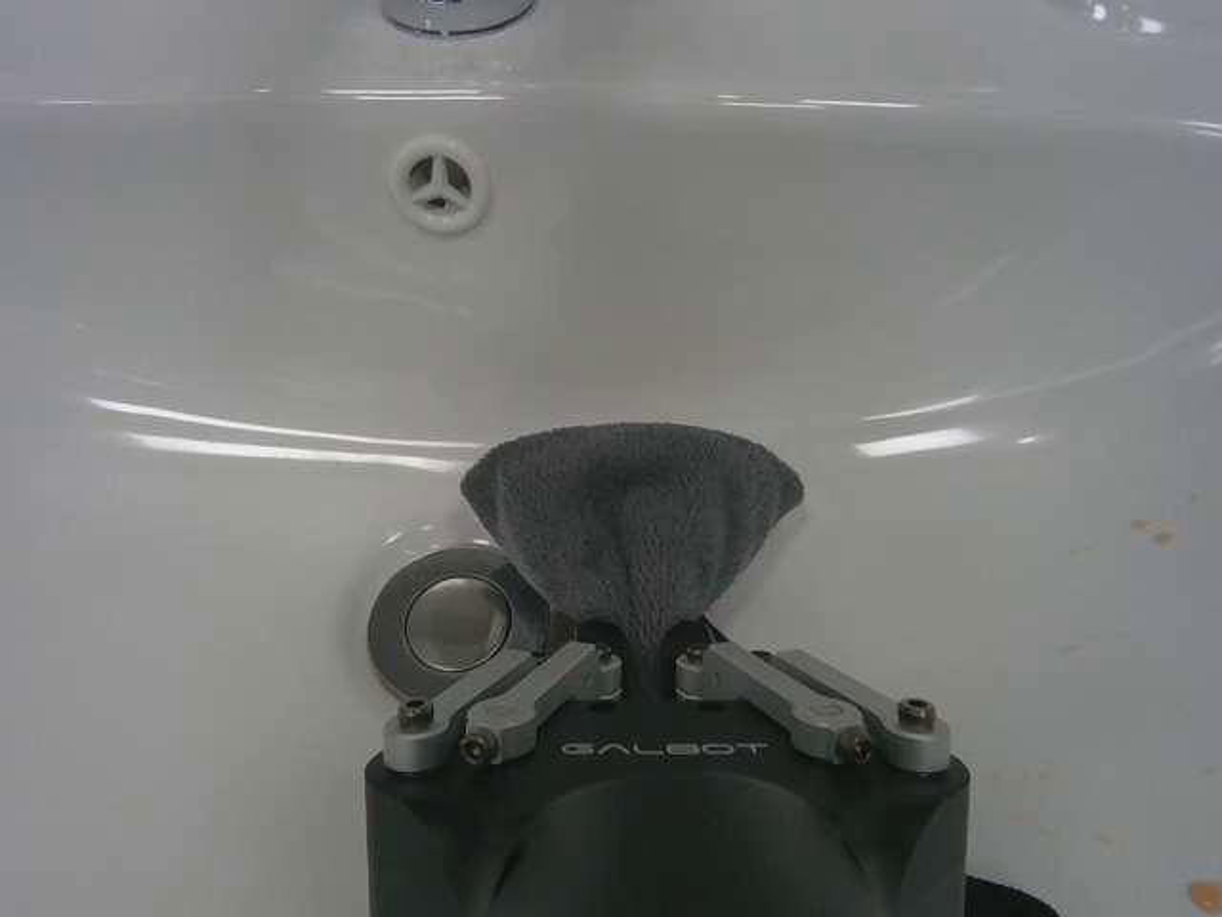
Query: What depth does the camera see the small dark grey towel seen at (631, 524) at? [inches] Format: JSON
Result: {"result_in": 7.2}
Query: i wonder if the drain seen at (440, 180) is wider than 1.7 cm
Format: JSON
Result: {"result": true}
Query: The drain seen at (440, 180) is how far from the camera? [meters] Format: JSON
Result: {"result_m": 0.208}
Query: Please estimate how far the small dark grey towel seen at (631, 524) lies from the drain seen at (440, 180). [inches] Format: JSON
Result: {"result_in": 4.4}
